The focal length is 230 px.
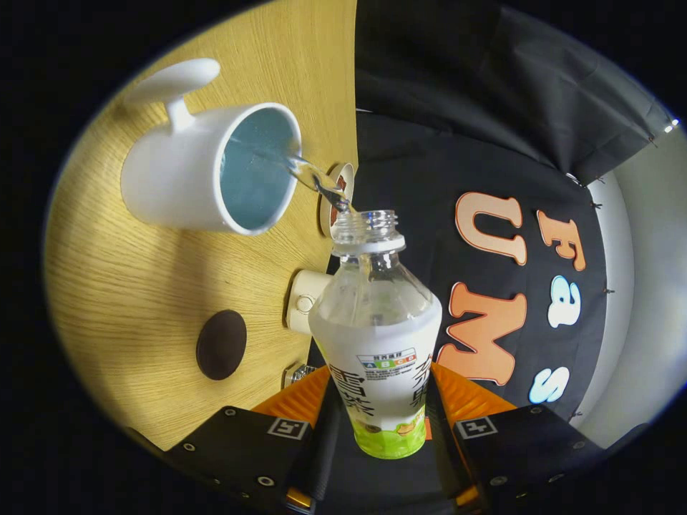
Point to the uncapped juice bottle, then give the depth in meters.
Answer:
[378,336], 0.079 meters

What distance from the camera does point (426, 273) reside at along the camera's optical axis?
615 millimetres

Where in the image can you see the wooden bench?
(121,286)

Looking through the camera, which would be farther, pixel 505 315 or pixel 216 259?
pixel 505 315

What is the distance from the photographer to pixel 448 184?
71.5 cm

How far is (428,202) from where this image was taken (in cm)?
69.7

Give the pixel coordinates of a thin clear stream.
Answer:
(310,175)

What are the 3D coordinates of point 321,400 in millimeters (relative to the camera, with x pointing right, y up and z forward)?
(-14, -80, 96)

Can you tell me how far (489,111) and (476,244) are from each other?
0.647 metres

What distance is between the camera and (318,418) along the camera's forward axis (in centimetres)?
8.0

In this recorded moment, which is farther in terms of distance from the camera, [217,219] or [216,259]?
[216,259]

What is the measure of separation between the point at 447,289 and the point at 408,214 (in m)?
0.285

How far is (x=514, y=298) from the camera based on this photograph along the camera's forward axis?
1.868 ft

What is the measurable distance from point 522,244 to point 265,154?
0.824 m

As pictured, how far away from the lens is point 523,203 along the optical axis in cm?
68.4

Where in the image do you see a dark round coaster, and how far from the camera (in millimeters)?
[221,344], 221 millimeters

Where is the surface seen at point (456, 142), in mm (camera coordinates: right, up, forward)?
(437, 553, 772)

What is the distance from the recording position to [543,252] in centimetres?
61.8

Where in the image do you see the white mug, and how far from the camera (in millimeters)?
[207,172], 69 millimeters

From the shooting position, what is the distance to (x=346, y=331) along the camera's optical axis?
8.3cm

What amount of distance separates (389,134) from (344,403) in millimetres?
963

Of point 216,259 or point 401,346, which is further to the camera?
point 216,259
